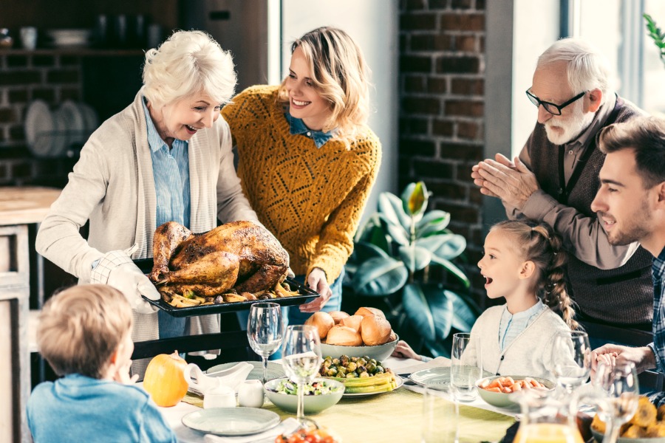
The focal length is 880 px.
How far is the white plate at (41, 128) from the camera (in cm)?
456.2
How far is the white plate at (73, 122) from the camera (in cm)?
461.3
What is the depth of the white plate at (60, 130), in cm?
458.6
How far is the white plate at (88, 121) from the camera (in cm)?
468.4
